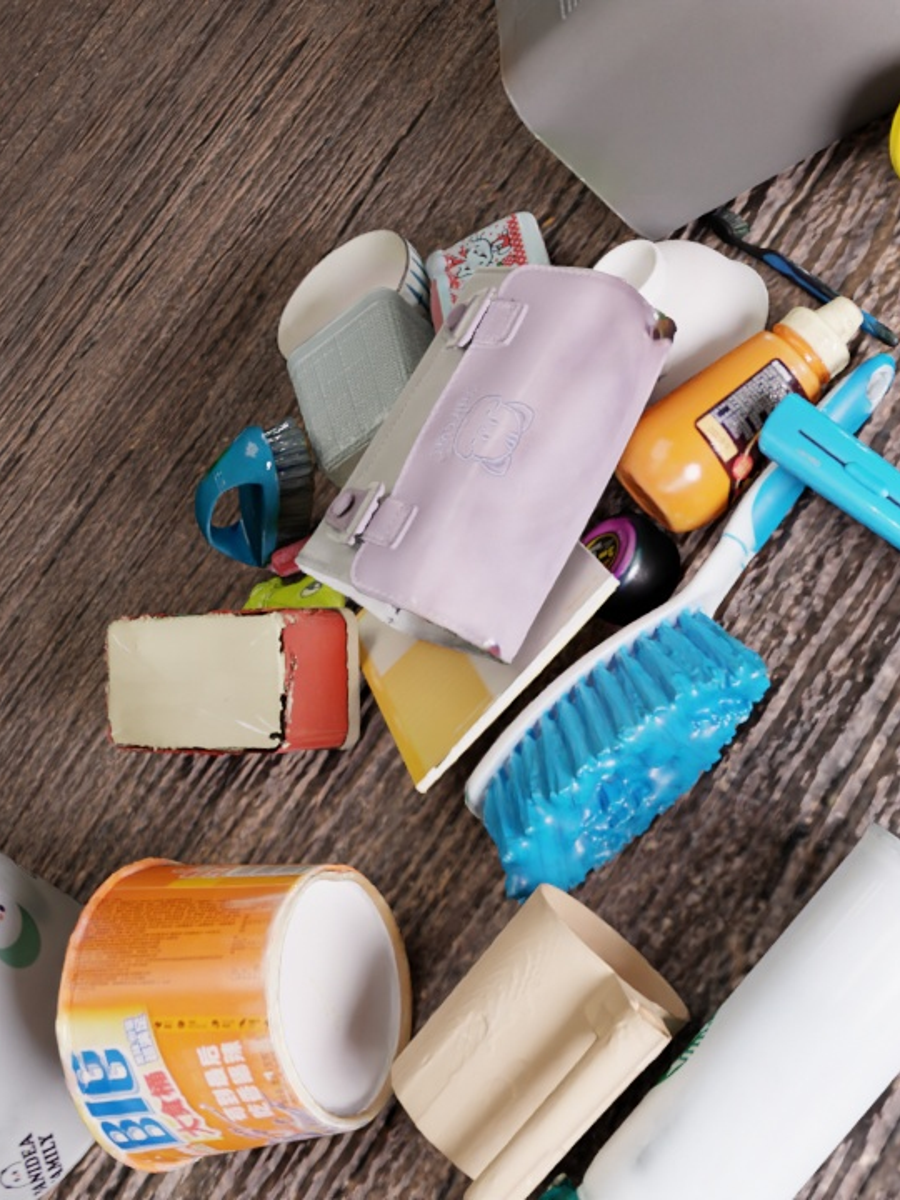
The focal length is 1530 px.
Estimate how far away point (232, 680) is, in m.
0.873
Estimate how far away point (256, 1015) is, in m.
0.673
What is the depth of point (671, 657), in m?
0.708
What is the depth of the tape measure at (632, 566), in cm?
79.4
